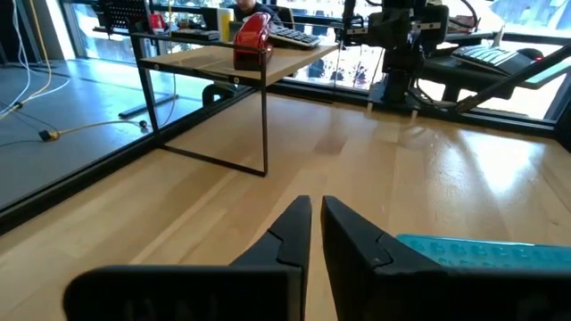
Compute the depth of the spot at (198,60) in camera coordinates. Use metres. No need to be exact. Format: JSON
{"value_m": 0.41}

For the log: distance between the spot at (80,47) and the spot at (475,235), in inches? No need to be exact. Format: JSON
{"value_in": 187}

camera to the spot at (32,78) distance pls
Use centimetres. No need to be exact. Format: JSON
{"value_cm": 312}

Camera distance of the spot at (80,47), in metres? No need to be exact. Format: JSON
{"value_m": 3.73}

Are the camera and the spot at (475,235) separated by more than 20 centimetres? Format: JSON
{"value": true}

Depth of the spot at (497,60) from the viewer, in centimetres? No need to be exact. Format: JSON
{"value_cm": 88}

